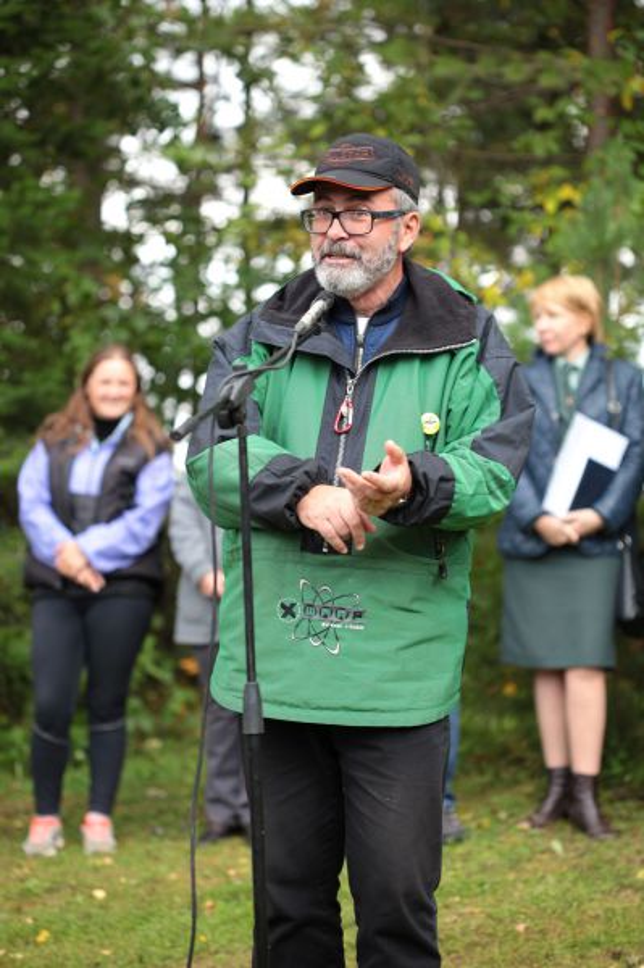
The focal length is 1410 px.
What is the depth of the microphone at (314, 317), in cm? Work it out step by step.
Edges: (331, 292), (297, 338)
Real size across the view ~ 13.5 cm
Size in pixels = sqrt((331 - 297)**2 + (338 - 292)**2) = 57 px
Distance from the camera = focal length * real size / size in pixels = 1410 * 13.5 / 57 = 333.9 cm
